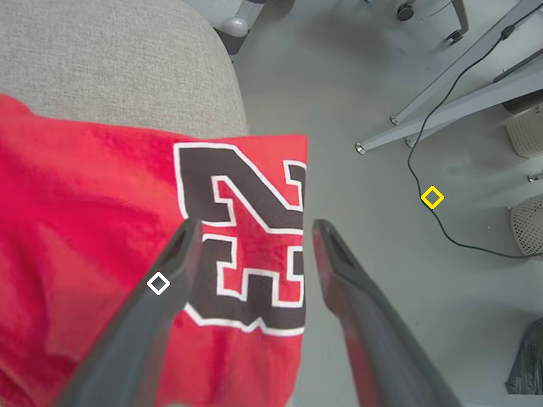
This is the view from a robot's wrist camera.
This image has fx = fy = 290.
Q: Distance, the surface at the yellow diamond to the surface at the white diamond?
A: ~115.0 cm.
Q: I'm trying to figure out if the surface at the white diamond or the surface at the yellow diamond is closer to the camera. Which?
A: The surface at the white diamond.
